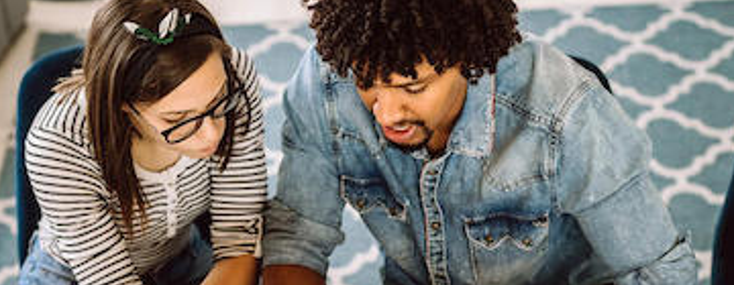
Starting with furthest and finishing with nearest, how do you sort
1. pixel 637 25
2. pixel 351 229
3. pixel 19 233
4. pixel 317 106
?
pixel 637 25 > pixel 351 229 > pixel 19 233 > pixel 317 106

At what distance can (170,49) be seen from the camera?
1.50 m

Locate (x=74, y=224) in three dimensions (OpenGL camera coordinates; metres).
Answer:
(-0.41, -0.12, -1.62)

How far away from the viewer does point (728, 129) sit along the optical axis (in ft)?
10.2

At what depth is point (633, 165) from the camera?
1.51 m

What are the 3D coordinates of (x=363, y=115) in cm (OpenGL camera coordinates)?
(0, 4, -161)

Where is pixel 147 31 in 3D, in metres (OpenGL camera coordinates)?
(-0.28, 0.14, -1.49)

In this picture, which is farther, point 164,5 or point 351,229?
point 351,229

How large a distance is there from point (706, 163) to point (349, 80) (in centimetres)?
166

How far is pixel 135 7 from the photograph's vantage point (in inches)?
59.4

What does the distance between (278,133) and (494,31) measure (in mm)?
1826

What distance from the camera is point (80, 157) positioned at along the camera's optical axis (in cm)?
161

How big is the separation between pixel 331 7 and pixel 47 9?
256cm

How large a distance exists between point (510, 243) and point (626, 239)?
0.62ft

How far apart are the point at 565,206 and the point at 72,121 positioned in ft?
2.27

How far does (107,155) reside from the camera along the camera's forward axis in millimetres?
1582

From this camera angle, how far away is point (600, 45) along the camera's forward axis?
3.42 metres

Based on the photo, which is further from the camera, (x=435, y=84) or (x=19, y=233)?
(x=19, y=233)

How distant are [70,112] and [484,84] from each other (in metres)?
0.57

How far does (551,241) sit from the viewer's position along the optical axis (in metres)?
1.72

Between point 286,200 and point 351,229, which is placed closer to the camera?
point 286,200

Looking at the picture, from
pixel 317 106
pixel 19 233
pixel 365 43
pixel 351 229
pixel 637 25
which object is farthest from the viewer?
pixel 637 25

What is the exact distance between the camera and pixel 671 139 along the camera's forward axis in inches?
121
